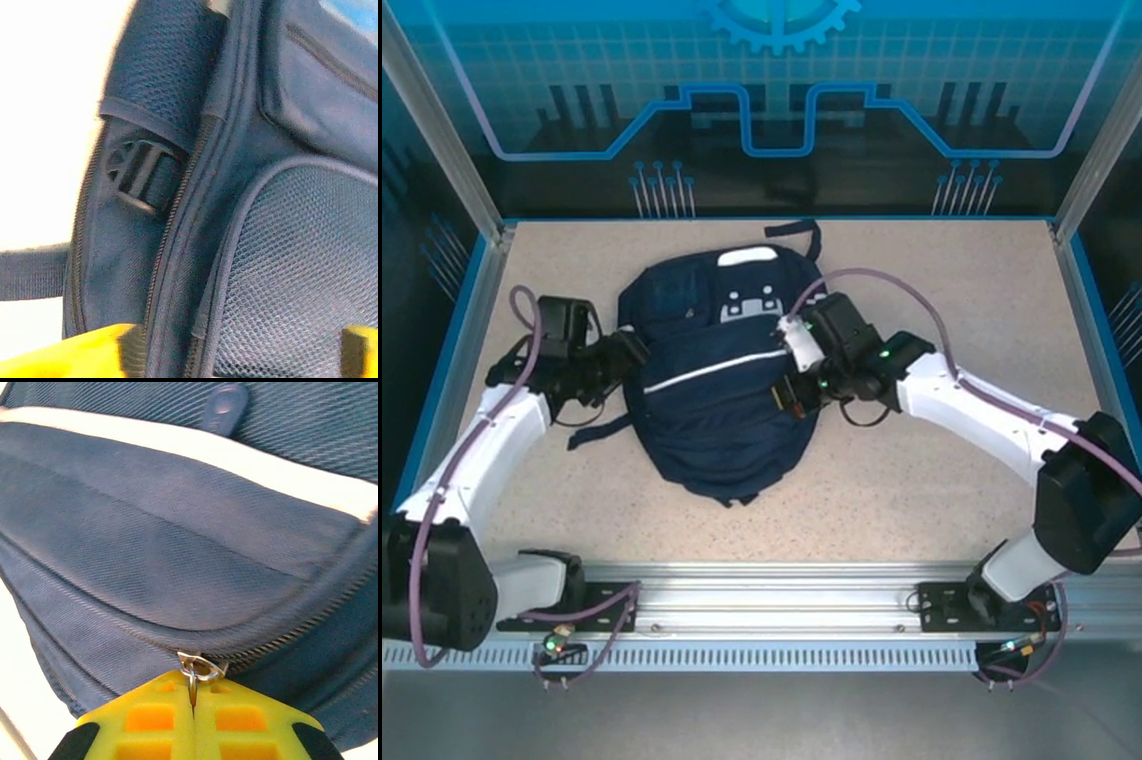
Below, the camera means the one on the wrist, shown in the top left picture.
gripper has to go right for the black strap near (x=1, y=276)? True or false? False.
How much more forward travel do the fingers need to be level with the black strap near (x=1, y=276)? Estimated 0.076 m.
